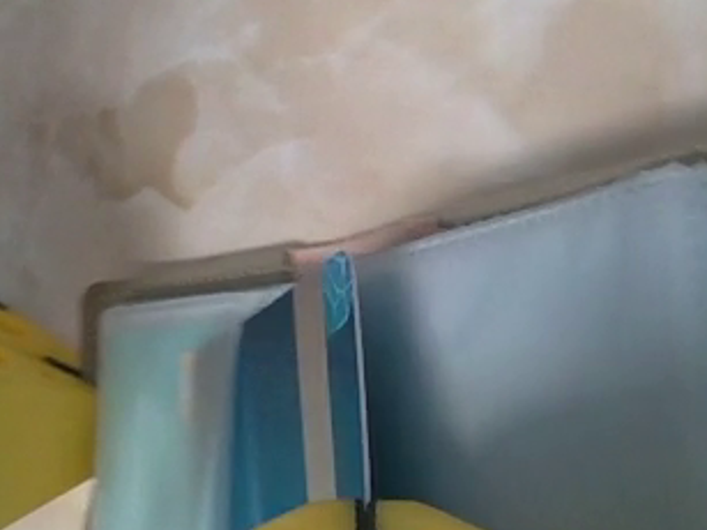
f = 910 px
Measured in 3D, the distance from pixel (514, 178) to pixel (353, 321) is 3 centimeters.
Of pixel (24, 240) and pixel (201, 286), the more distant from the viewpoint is pixel (24, 240).
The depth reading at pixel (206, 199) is 17 centimeters.
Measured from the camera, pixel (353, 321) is 11 centimeters away.
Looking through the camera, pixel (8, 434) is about 16 centimeters away.
